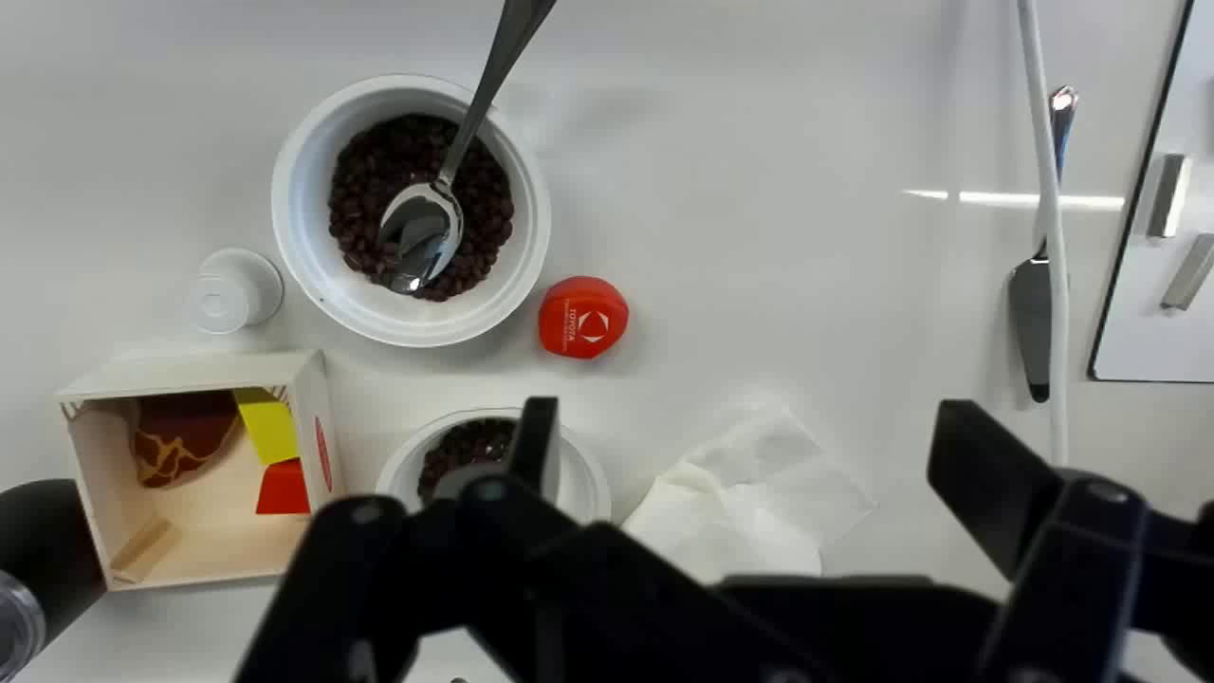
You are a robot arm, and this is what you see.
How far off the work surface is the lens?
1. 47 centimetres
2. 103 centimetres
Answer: 1. 47 centimetres
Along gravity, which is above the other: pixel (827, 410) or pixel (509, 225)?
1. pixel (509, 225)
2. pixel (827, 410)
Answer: 1. pixel (509, 225)
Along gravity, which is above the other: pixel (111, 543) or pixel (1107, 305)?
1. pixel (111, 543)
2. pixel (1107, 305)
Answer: 1. pixel (111, 543)
